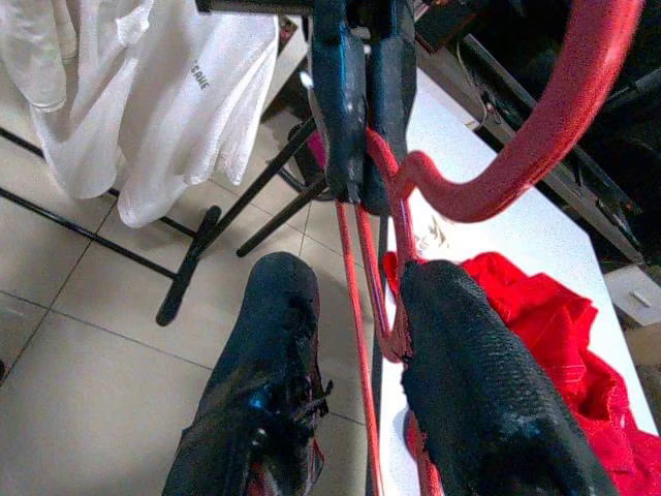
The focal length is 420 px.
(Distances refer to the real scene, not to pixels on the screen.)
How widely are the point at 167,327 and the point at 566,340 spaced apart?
801 mm

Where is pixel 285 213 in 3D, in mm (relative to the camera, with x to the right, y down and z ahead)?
(-96, -67, 973)

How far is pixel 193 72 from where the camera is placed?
617 mm

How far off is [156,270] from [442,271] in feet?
3.256

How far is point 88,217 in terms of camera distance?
3.117 feet

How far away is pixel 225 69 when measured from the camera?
23.35 inches

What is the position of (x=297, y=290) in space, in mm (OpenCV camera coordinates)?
(-6, 10, 87)

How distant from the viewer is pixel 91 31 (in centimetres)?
59.4

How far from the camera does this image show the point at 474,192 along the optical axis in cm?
7.2

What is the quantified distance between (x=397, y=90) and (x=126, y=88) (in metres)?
0.634

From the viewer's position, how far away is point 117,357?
2.867 ft

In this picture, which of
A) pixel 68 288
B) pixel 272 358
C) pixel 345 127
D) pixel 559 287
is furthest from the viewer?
pixel 68 288

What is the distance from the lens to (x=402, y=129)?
0.124 m

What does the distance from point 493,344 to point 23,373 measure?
3.143 feet

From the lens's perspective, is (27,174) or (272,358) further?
(27,174)

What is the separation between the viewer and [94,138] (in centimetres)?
72.9

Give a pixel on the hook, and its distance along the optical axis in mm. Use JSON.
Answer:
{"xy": [537, 135], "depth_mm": 56}

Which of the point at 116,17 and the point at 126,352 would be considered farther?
the point at 126,352
